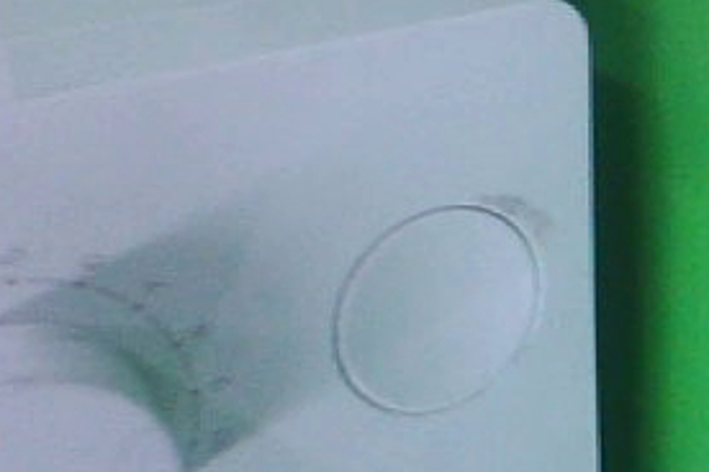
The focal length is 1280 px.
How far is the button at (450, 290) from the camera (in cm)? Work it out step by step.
Actual span ≈ 3.3 cm
Endpoints: (366, 396), (505, 222)
Span in pixels = sqrt((505 - 366)^2 + (396 - 222)^2) = 223 px
Depth = focal length * actual span / span in pixels = 1280 * 3.3 / 223 = 18.9 cm
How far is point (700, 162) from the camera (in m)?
0.201
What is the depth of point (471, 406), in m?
0.200
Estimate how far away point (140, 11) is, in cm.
18.8
